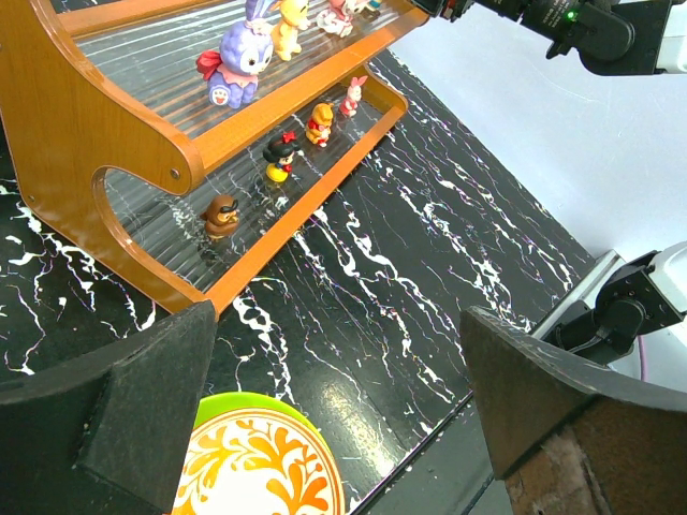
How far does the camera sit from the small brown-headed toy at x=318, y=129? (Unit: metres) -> The camera is 0.510 m from the small brown-headed toy at x=318, y=129.
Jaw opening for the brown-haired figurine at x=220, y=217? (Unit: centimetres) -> About 2.9 cm across.
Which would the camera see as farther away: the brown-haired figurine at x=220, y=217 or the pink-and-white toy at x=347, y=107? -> The pink-and-white toy is farther.
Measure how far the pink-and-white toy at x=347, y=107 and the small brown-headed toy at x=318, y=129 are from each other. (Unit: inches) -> approx 3.8 in
